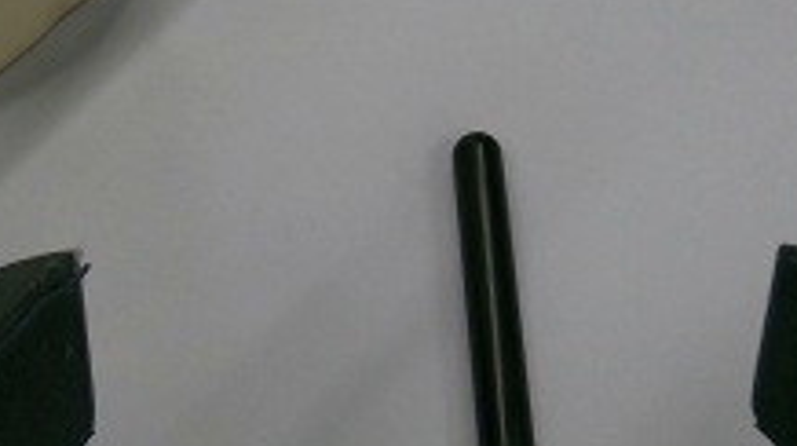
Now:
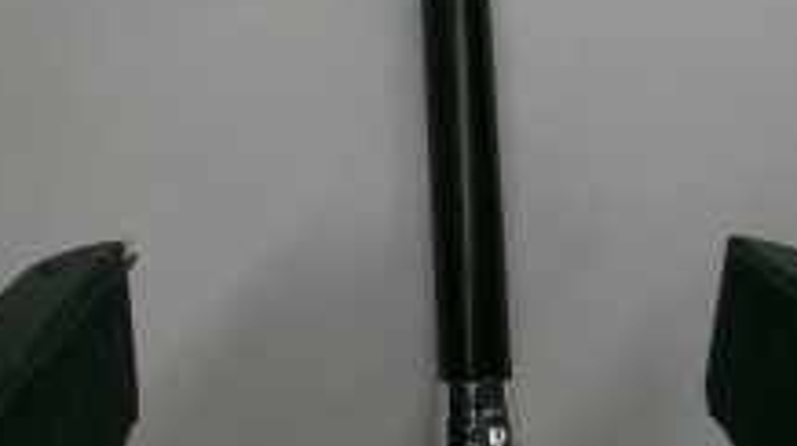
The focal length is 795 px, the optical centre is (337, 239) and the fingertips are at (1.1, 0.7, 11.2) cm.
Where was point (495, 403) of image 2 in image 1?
out of view
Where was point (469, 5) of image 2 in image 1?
[489, 173]
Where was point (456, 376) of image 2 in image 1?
out of view
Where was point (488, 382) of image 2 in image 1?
out of view
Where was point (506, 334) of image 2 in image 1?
[530, 419]
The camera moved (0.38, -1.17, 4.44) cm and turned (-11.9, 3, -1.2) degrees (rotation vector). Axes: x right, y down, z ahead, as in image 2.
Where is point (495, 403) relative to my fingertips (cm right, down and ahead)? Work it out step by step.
Same point in image 1: out of view, so can't triangulate
Depth by eye ≈ 12.6 cm
Right of the camera = (x - centre x) · depth / focal length = (495 - 337) · 12.6 / 795 = 2.5 cm
Down from the camera = (y - centre y) · depth / focal length = (403 - 239) · 12.6 / 795 = 2.6 cm
Offset = (right, down, depth) - fingertips = (2.5, 2.6, 12.6) - (1.1, 0.7, 11.2) = (1.4, 1.9, 1.4) cm
Between the fingers? no
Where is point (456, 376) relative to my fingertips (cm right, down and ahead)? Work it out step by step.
Same point in image 1: out of view, so can't triangulate
Depth by eye ≈ 12.6 cm
Right of the camera = (x - centre x) · depth / focal length = (456 - 337) · 12.6 / 795 = 1.9 cm
Down from the camera = (y - centre y) · depth / focal length = (376 - 239) · 12.6 / 795 = 2.2 cm
Offset = (right, down, depth) - fingertips = (1.9, 2.2, 12.6) - (1.1, 0.7, 11.2) = (0.8, 1.5, 1.4) cm
Between the fingers? no
